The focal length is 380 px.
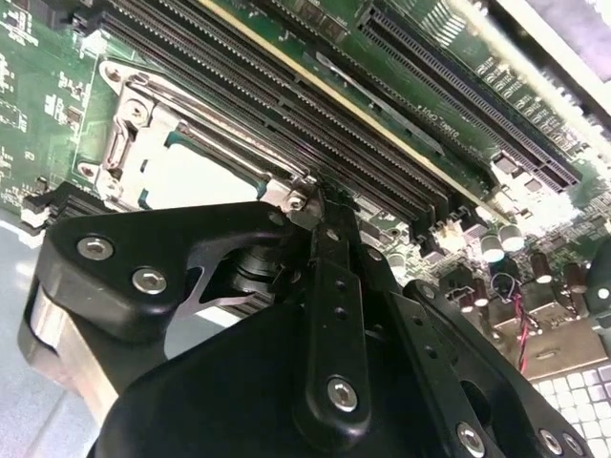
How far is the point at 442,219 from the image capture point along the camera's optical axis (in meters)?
0.143

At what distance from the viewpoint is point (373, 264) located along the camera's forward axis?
0.118 metres

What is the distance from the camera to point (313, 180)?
155 millimetres

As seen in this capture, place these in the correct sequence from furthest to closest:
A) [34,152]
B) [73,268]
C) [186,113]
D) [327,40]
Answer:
1. [34,152]
2. [186,113]
3. [327,40]
4. [73,268]

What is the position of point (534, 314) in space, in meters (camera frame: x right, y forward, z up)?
(0.103, 0.167, -0.039)

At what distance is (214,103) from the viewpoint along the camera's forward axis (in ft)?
0.437

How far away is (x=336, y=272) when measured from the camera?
96mm

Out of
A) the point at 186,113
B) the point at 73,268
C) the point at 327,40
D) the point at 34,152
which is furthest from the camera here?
the point at 34,152

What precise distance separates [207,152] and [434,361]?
10.8cm

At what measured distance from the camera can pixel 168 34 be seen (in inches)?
4.62

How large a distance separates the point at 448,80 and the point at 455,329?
0.229ft

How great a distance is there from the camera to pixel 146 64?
0.128 metres

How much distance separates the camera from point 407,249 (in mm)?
173

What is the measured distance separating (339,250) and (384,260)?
0.020 meters

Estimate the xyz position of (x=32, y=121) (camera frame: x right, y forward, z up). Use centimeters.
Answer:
(-11.2, 15.4, 4.4)

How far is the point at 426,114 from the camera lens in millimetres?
126

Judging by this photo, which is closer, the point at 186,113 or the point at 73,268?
the point at 73,268

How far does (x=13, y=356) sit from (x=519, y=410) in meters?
0.202

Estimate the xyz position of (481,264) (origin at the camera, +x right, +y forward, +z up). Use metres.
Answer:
(0.081, 0.172, -0.017)

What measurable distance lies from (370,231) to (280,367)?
11.0 centimetres

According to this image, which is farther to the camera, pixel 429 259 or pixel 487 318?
pixel 487 318

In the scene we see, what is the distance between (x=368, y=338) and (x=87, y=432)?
0.515 feet

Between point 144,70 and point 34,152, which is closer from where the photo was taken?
point 144,70
